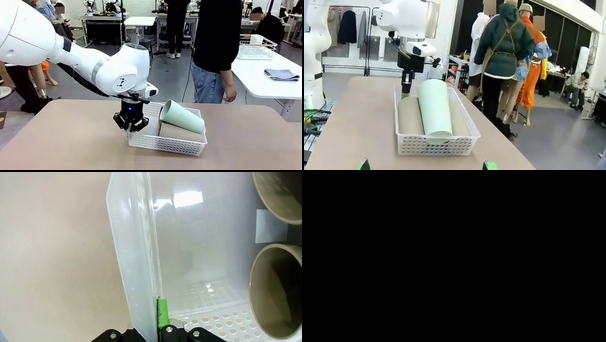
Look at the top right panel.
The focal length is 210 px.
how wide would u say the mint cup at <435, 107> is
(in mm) 75 mm wide.
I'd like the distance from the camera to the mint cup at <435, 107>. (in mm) About 508 mm.
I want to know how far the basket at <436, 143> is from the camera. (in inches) Close to 19.4 in.
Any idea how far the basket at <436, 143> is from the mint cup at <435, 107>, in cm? It's about 8.8 cm.
